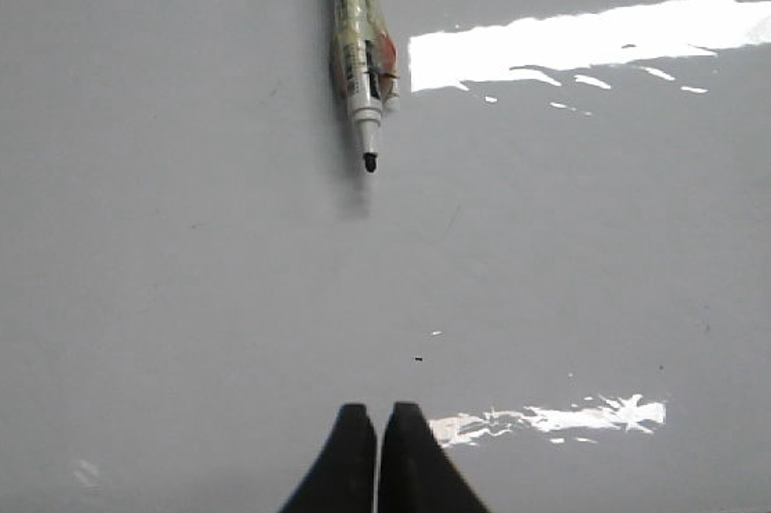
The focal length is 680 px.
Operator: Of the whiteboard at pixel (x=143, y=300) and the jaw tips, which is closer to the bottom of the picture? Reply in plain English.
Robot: The jaw tips are nearer the bottom of the picture than the whiteboard at pixel (x=143, y=300).
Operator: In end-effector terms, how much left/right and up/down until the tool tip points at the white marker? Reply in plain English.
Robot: 0.6 centimeters to the left and 4.7 centimeters up to line up with the white marker.
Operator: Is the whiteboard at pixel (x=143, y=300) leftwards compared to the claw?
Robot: yes
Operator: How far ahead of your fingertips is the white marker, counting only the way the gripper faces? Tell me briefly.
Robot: The white marker: 20.1 centimeters.
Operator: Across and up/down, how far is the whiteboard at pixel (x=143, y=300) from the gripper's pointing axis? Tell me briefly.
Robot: Go 9.5 centimeters to the left and 4.4 centimeters down.
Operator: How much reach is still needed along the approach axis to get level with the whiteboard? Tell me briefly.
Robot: 16.4 centimeters or so.
